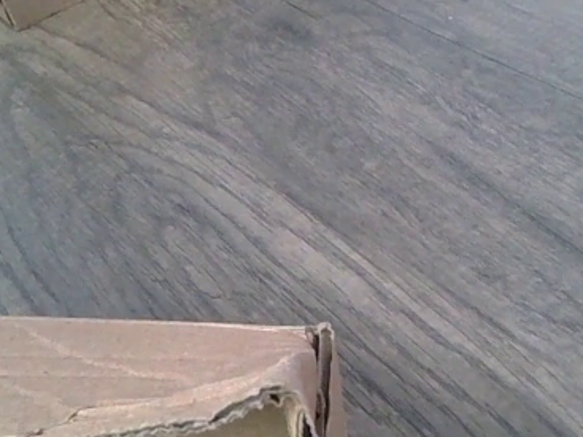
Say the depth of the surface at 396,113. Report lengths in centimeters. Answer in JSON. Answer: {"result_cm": 30.5}
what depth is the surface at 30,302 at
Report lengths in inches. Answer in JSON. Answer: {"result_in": 9.9}
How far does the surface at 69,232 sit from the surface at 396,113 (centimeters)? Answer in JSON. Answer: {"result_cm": 16.3}
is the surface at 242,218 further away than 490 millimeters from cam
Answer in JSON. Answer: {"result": false}
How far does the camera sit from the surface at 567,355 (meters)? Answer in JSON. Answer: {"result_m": 0.209}
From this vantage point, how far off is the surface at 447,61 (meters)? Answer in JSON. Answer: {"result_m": 0.328}
